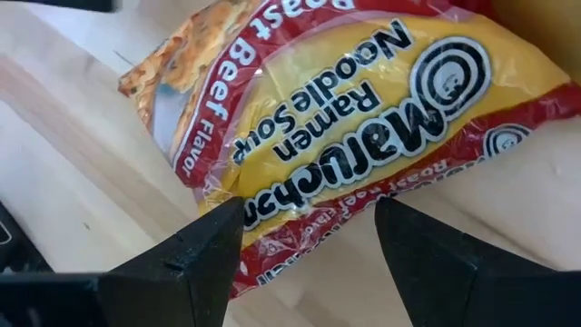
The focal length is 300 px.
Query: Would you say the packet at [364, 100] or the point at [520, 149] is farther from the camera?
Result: point at [520, 149]
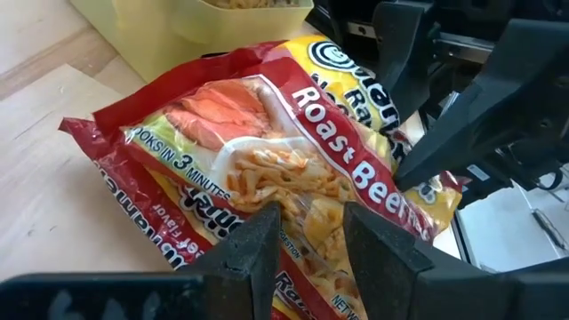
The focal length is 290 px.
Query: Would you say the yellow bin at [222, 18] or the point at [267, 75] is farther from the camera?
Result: yellow bin at [222, 18]
